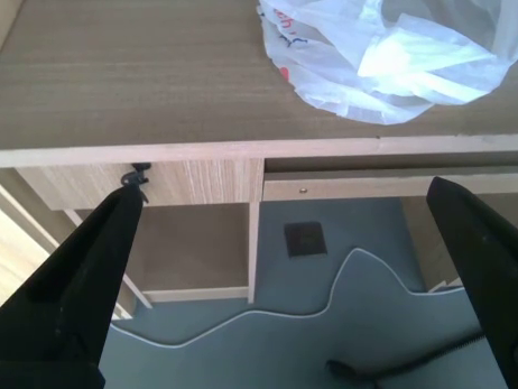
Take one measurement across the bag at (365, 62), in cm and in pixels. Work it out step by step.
Actual span ≈ 23.3 cm
Endpoints: (274, 62), (514, 62)
Span in the image = 514 - 274 = 240 px
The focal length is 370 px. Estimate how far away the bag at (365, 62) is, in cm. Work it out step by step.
Depth = focal length * actual span / span in the image = 370 * 23.3 / 240 = 35.9 cm
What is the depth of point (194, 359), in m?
0.918
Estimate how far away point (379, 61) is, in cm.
34.6
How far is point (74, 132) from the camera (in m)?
0.382
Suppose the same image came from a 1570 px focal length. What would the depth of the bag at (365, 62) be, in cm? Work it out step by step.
Depth = focal length * actual span / span in the image = 1570 * 23.3 / 240 = 152.4 cm
